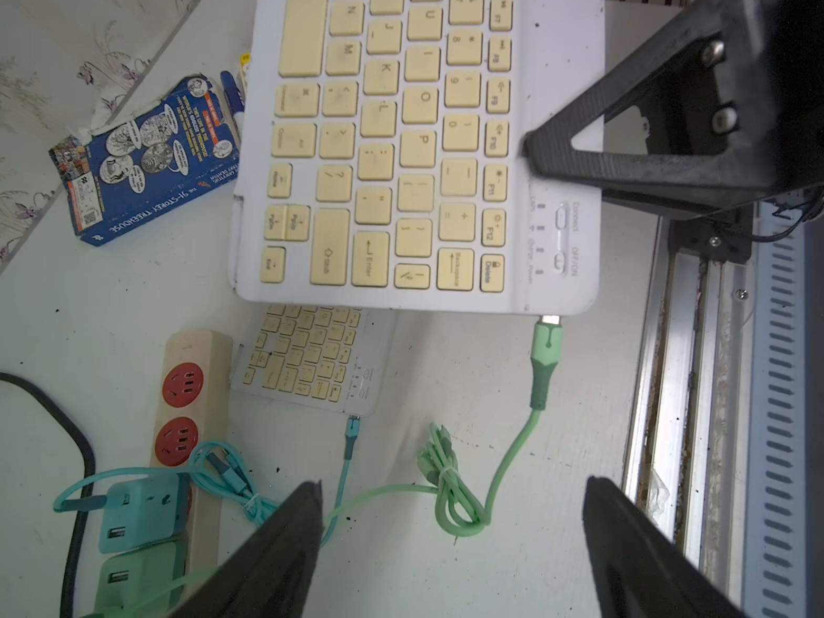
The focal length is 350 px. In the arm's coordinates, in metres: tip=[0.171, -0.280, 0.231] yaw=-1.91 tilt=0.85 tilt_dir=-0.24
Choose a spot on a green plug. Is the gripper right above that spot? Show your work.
Green plug: pixel (545, 351)
Going straight down, the gripper lands at: (486, 462)
Error right in the picture ≈ 0.030 m
Error up in the picture ≈ 0.042 m
Picture right, in the arm's axes = (cos(yaw), sin(yaw)) = (cos(-1.91), sin(-1.91)) = (-0.333, -0.943)
Picture up, in the arm's axes = (-sin(yaw), cos(yaw)) = (0.943, -0.333)
Move = error right · picture right + error up · picture up = 0.030 · (-0.333, -0.943) + 0.042 · (0.943, -0.333) = (0.030, -0.042) m
Target = tip + move = (0.171, -0.280) + (0.030, -0.042) = (0.201, -0.322) m
Length of the move = √(0.030² + (-0.042)²) = 0.052 m
Lined up (within 0.02 m)? 0.052 ≥ 0.02, so no
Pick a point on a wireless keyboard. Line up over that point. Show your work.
Wireless keyboard: pixel (313, 353)
Going straight down, the gripper lands at: (486, 462)
Error right in the picture ≈ -0.164 m
Error up in the picture ≈ 0.090 m
Picture right, in the arm's axes = (cos(yaw), sin(yaw)) = (cos(-1.91), sin(-1.91)) = (-0.333, -0.943)
Picture up, in the arm's axes = (-sin(yaw), cos(yaw)) = (0.943, -0.333)
Move = error right · picture right + error up · picture up = -0.164 · (-0.333, -0.943) + 0.090 · (0.943, -0.333) = (0.139, 0.125) m
Target = tip + move = (0.171, -0.280) + (0.139, 0.125) = (0.310, -0.155) m
Length of the move = √(0.139² + 0.125²) = 0.187 m
Lined up before moving (within 0.02 m)? 0.187 ≥ 0.02, so no
